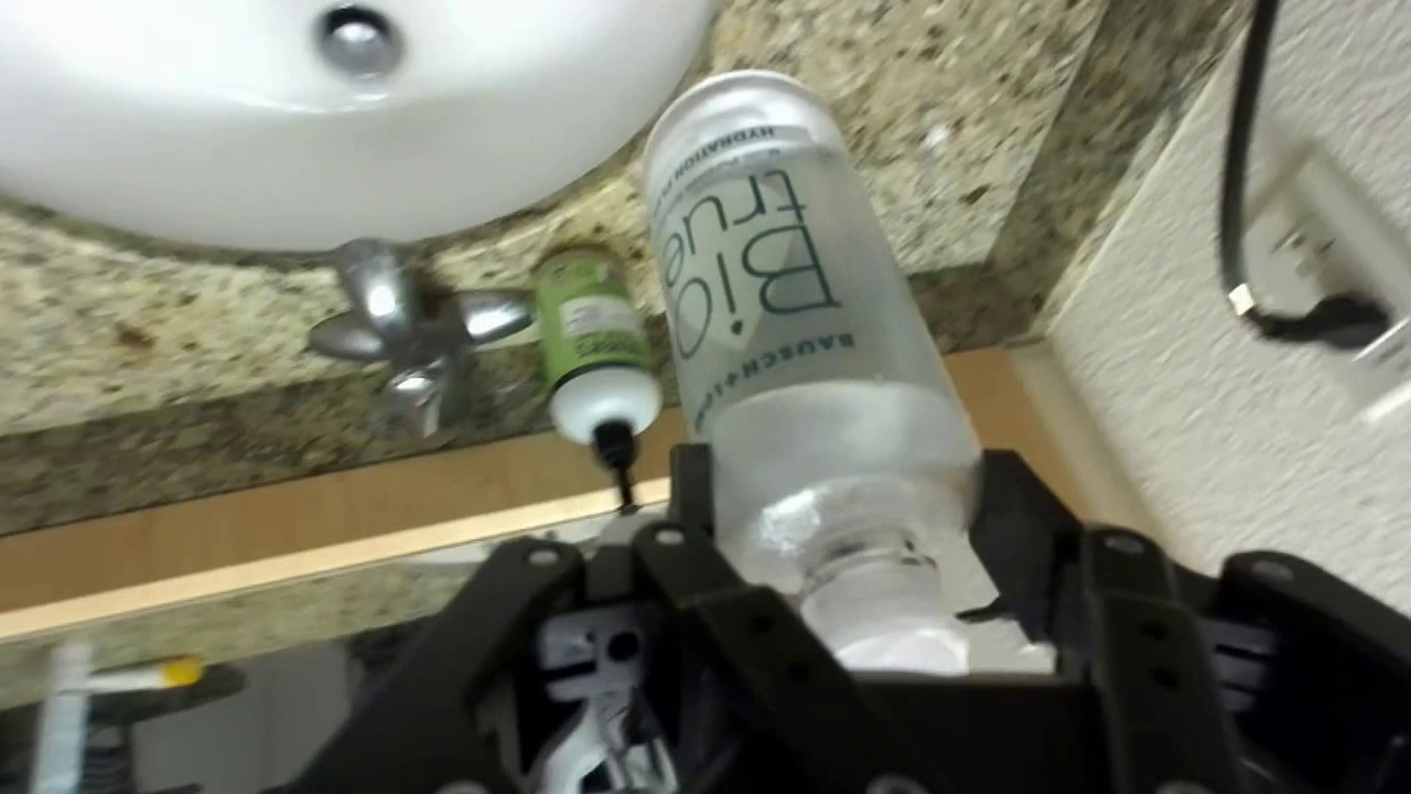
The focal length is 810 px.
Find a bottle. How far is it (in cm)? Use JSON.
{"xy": [820, 404], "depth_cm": 15.6}
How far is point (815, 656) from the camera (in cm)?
9.0
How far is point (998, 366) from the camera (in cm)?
63.6
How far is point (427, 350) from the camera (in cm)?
48.0
